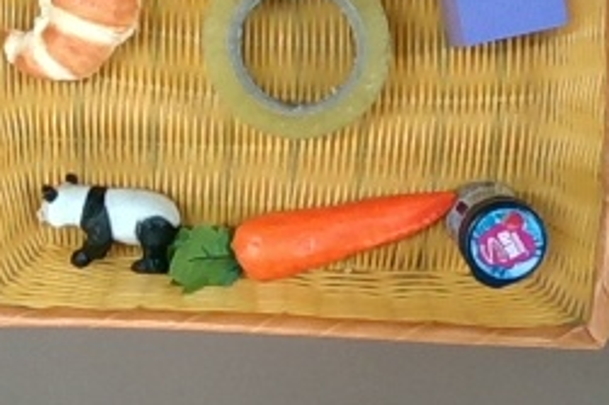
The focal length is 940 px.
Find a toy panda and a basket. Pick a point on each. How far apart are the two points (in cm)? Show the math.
Toy panda: pixel (112, 212), depth ≈ 59.2 cm
Basket: pixel (527, 112), depth ≈ 60.2 cm
Difference across the image ≈ 27.1 cm
Depth difference = 60.2 − 59.2 = 1.0 cm
Total distance = √(difference across the image² + depth difference²) = √(27.1² + 1.0²) = 27.1 cm
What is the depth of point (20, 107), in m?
0.60
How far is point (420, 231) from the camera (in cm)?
60.2
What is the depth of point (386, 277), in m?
0.61
